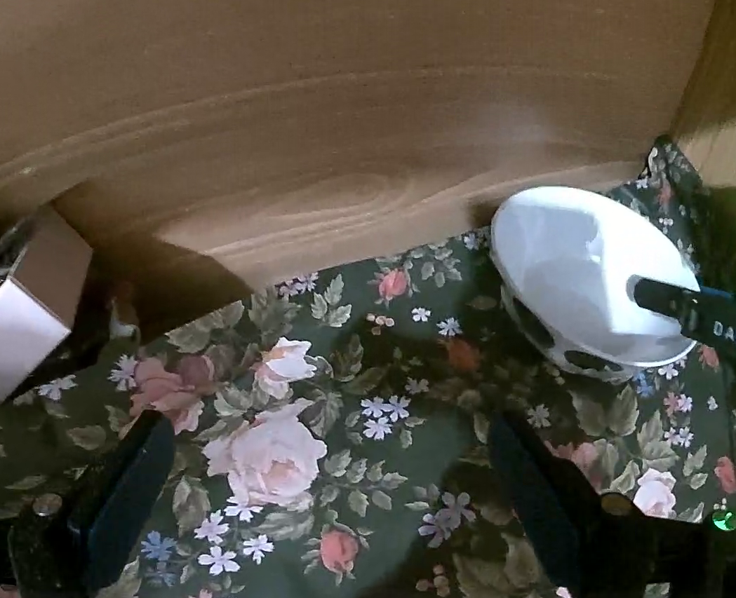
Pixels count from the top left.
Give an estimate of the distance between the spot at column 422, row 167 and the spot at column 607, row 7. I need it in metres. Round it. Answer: 0.16 metres.
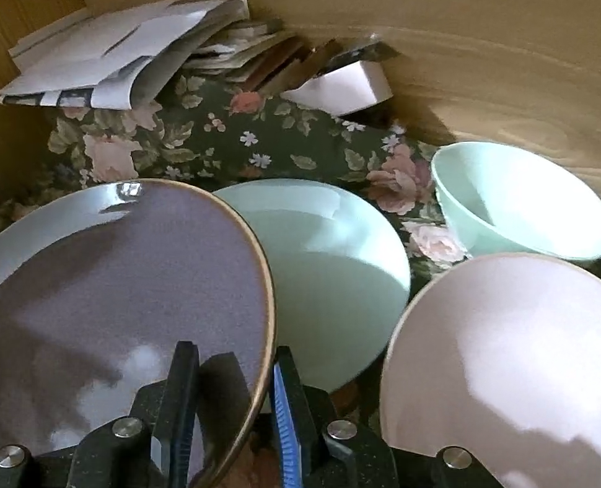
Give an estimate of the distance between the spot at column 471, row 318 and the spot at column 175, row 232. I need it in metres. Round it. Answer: 0.15 metres.
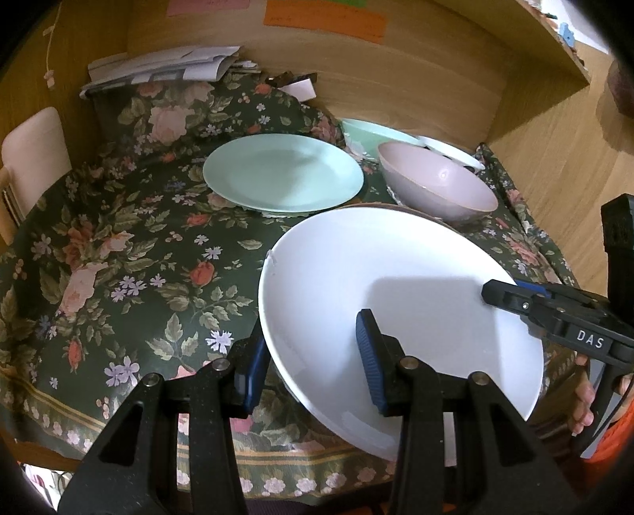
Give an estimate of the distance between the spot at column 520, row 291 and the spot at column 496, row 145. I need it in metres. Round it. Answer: 0.48 metres.
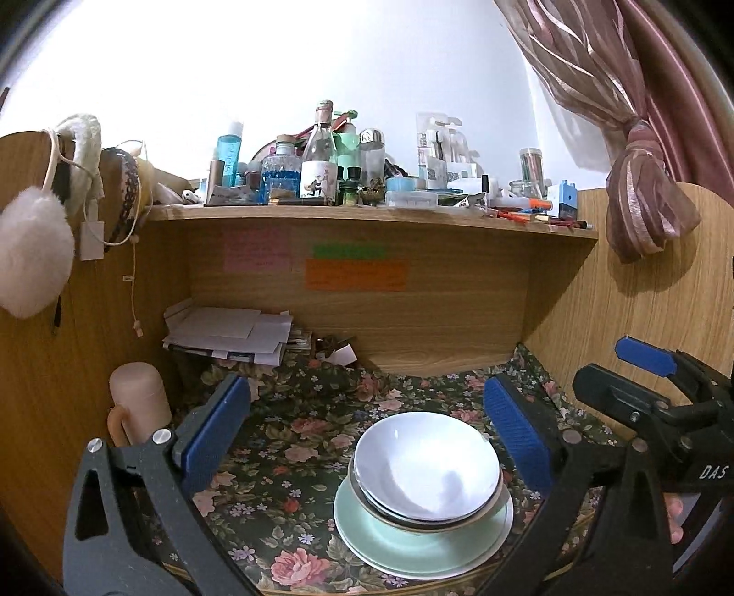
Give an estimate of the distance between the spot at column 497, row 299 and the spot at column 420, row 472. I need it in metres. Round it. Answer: 0.47 metres.
